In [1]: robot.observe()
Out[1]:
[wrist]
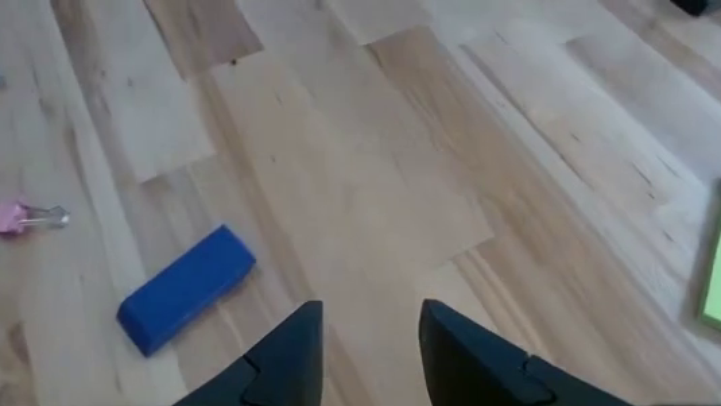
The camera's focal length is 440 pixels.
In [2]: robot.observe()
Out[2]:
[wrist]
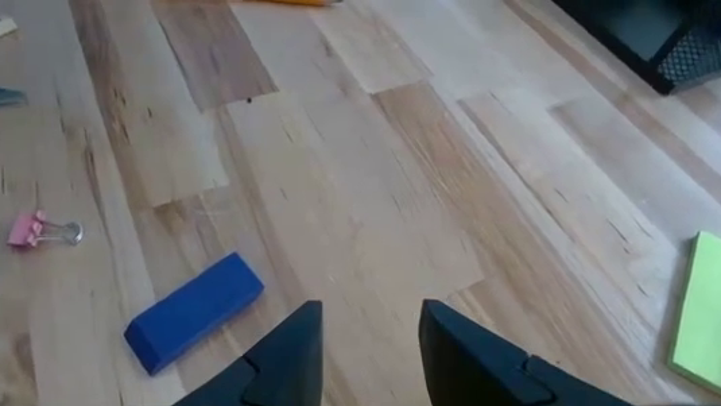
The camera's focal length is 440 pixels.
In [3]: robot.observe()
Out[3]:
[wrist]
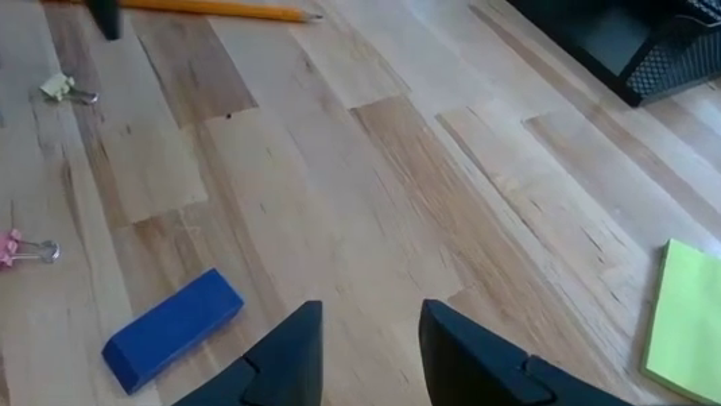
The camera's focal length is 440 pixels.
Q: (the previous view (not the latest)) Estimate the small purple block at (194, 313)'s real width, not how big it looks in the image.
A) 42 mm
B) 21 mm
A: B
